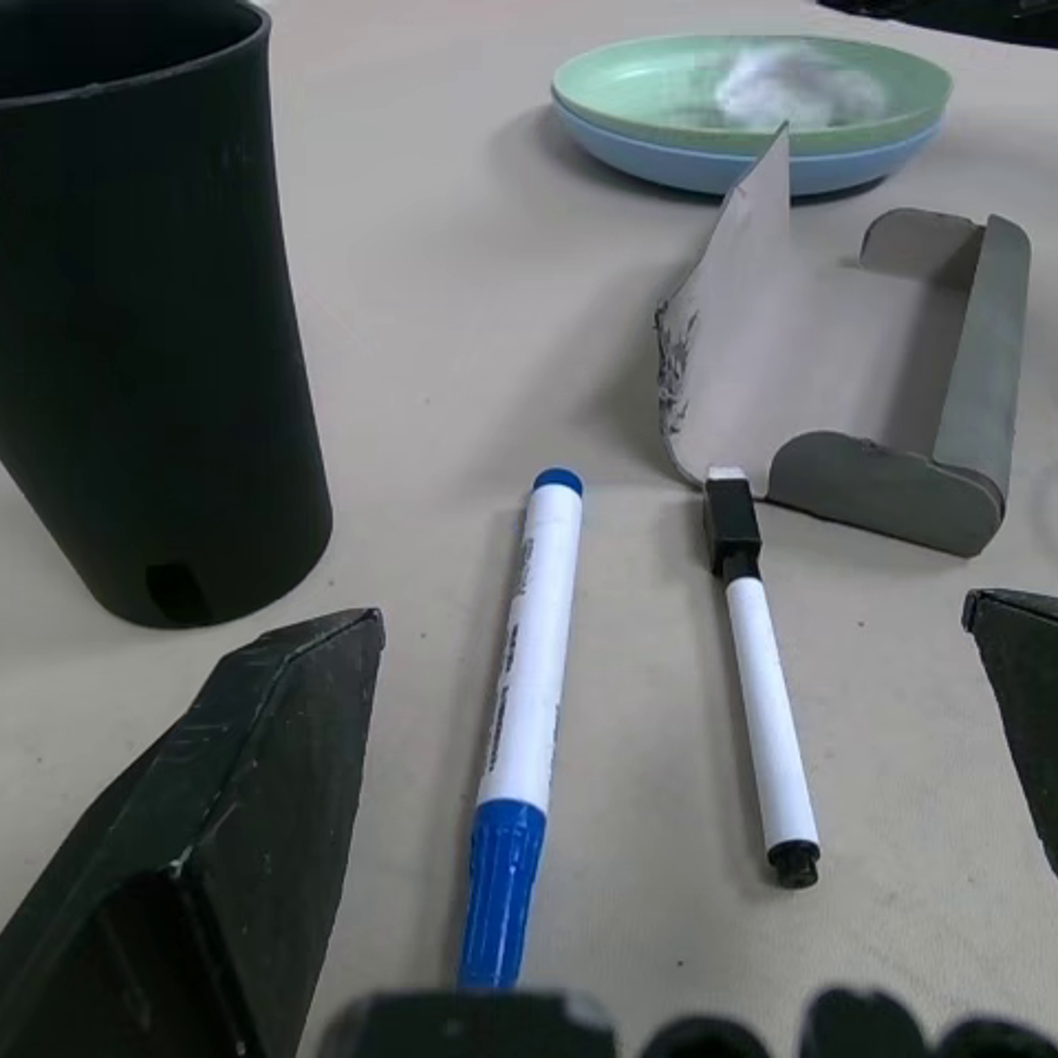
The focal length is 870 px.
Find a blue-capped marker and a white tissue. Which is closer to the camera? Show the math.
Blue-capped marker: at (512, 803), depth ≈ 13.4 cm
White tissue: at (772, 87), depth ≈ 41.6 cm
Compare the depths: 13.4 < 41.6
Closer: blue-capped marker
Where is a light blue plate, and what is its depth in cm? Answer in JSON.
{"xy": [673, 166], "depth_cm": 32.8}
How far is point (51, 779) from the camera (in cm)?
14.8
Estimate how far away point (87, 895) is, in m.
0.06
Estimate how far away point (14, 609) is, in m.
0.18
